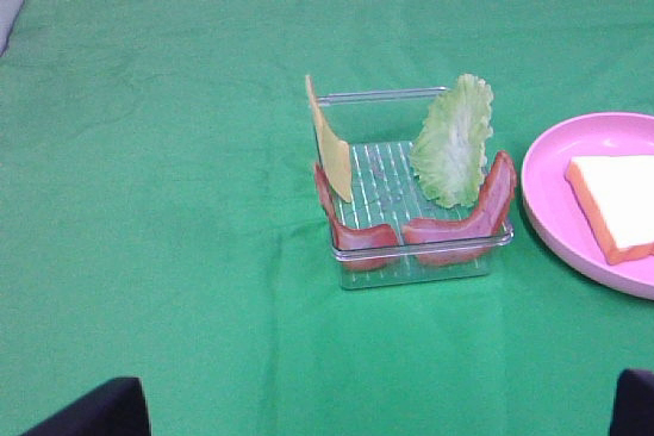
If this photo were mirrored side-to-side, on which side of centre would the lettuce be: right or left? left
Which way, right or left, would I slide the gripper in a photo edit to move it away from the lettuce? left
